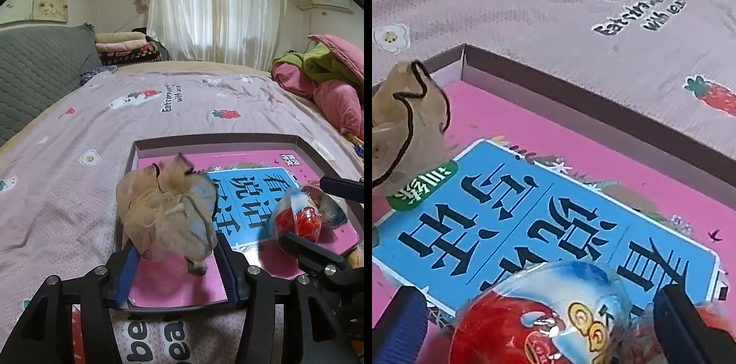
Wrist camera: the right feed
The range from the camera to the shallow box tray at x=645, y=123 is 266 mm.
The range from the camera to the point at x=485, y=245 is 193 mm.
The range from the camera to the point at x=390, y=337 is 79 mm.
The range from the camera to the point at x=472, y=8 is 388 mm.
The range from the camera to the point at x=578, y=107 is 279 mm.
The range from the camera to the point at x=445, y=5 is 382 mm.
